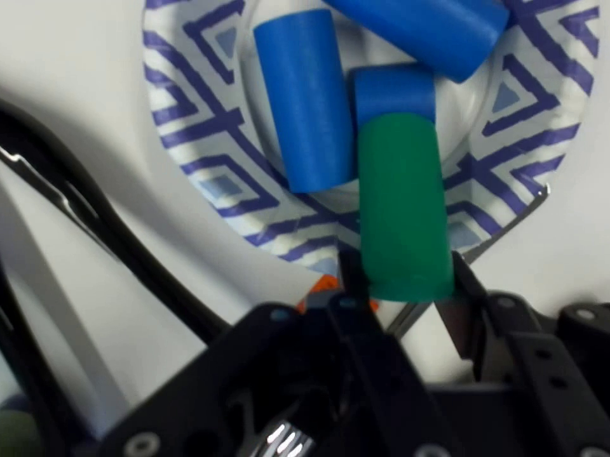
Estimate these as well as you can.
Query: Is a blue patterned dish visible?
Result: Yep
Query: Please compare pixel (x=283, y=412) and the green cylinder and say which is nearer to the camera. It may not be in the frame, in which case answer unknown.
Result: Pixel (x=283, y=412), by the look of it.
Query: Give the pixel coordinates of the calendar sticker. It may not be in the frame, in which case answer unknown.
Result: unknown
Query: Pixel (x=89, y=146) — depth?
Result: The depth is 20.1 cm.
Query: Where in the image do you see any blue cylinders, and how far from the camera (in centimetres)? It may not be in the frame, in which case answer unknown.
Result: (x=309, y=108), 16.5 cm
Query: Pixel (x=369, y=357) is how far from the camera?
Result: I'd estimate 9.6 cm.
